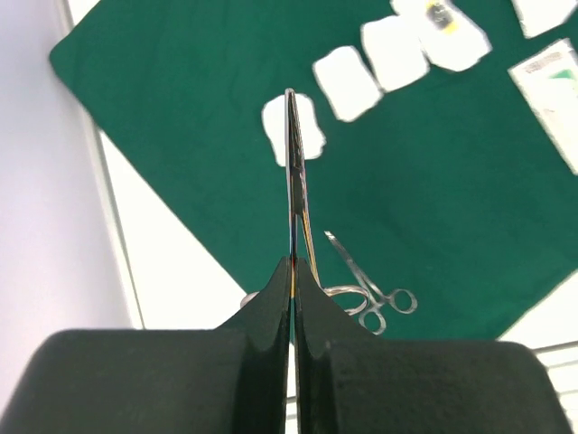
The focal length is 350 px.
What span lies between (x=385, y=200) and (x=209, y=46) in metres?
0.266

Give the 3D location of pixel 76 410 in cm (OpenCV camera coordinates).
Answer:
(-1.8, 1.6, 2.9)

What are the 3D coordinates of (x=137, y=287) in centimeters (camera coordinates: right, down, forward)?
(-18.9, 8.1, 42.1)

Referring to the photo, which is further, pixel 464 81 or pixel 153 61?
pixel 153 61

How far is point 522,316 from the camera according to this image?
36.9 cm

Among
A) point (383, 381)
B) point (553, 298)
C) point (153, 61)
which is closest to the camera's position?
point (383, 381)

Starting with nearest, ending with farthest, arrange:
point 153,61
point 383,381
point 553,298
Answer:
point 383,381
point 553,298
point 153,61

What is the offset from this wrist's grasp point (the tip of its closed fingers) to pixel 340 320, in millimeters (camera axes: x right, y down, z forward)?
(12, 4, -65)

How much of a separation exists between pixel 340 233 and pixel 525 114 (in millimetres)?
231

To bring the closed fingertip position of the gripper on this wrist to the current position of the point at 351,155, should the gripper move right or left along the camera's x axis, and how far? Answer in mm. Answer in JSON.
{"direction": "right", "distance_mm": 64}

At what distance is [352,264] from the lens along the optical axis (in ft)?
1.280

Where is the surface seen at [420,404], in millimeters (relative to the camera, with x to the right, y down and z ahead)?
(11, 16, 29)

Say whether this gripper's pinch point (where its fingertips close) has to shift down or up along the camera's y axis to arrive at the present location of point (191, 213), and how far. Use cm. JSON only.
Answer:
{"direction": "up", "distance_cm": 2.7}

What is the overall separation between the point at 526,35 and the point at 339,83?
200 millimetres

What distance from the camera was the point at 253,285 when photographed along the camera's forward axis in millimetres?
404

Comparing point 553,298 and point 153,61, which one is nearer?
point 553,298

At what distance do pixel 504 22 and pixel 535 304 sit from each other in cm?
29.9

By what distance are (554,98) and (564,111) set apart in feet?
0.059

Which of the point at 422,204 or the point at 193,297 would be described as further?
the point at 193,297

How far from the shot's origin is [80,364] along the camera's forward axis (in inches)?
1.24

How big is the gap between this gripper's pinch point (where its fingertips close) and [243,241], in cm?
26.1

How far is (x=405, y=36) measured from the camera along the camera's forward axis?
37.1cm

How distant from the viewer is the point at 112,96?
41.9 cm

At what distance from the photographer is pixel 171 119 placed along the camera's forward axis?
411 millimetres

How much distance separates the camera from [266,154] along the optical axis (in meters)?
0.398

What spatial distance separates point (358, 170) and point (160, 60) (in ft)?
0.872

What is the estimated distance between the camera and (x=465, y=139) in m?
0.374
